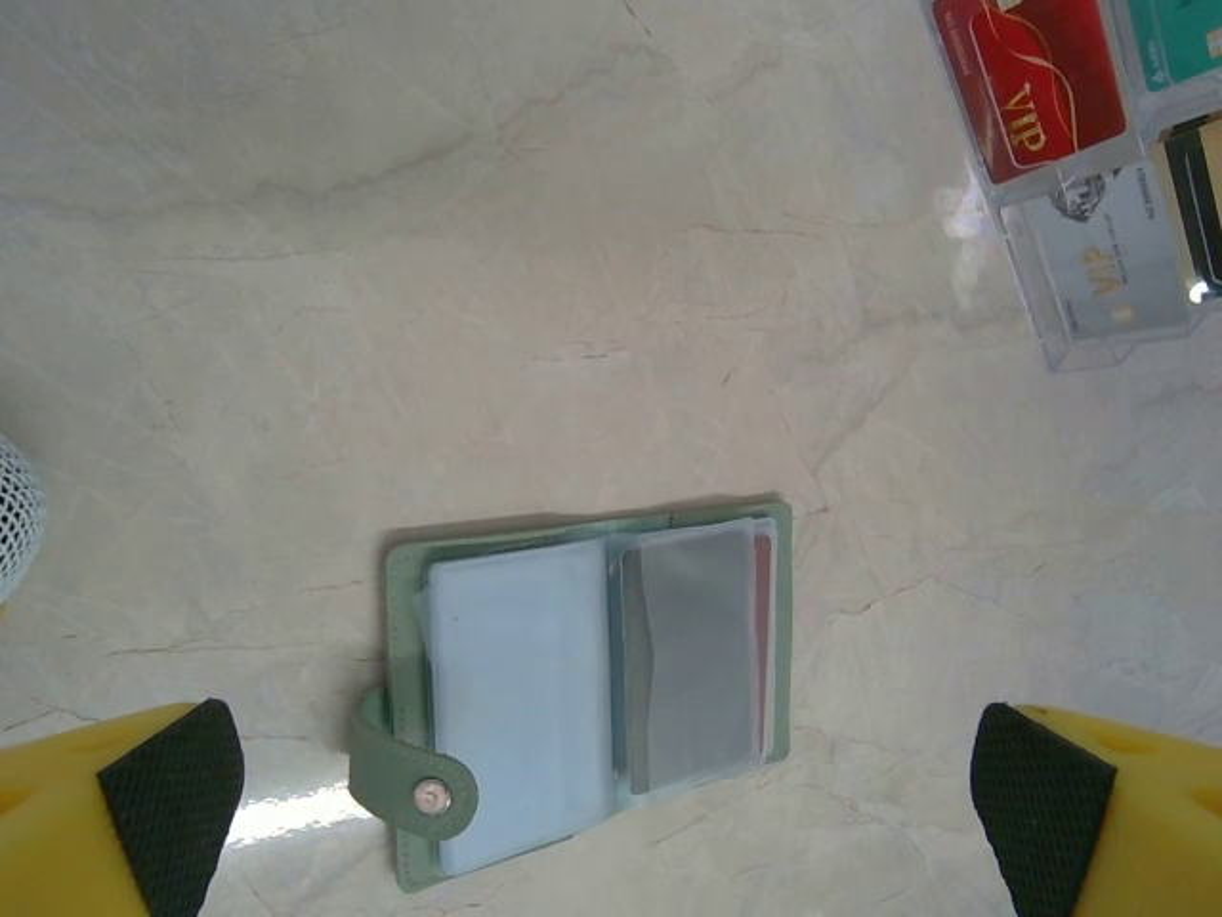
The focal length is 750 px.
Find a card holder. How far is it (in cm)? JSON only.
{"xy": [401, 734], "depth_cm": 21.4}
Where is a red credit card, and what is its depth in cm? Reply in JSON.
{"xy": [1033, 71], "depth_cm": 32.1}
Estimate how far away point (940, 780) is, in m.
0.369
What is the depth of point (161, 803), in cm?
7.8
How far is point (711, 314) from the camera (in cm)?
27.2
